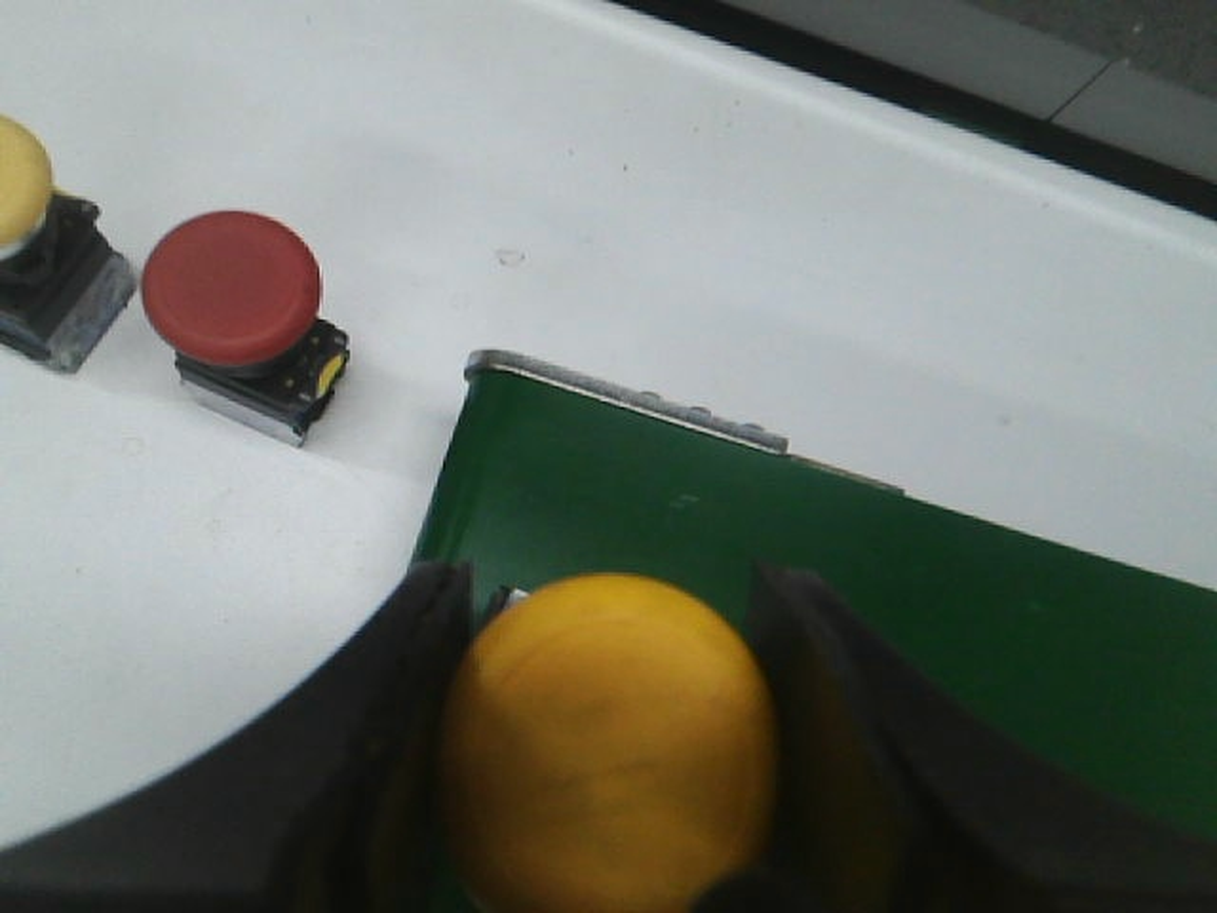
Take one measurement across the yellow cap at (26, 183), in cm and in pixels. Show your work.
Actual size ≈ 2.4 cm
Edge pixels: (26, 130), (26, 234)
Apparent size = 234 - 130 = 104 px
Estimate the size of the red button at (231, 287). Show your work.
Actual size ≈ 3.6 cm
Edge pixels: (231, 212), (231, 366)
Apparent size = 366 - 212 = 154 px
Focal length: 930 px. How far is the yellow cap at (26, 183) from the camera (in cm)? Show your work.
Depth = focal length × actual size / apparent size = 930 × 2.4 / 104 = 21.5 cm
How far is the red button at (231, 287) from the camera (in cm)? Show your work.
Depth = focal length × actual size / apparent size = 930 × 3.6 / 154 = 21.7 cm
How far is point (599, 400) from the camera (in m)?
0.223
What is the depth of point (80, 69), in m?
0.298
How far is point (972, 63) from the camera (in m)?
0.343
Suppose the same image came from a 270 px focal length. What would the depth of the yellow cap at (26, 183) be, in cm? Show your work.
Depth = focal length × actual size / apparent size = 270 × 2.4 / 104 = 6.2 cm
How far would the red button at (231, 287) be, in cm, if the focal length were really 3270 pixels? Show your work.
Depth = focal length × actual size / apparent size = 3270 × 3.6 / 154 = 76.4 cm
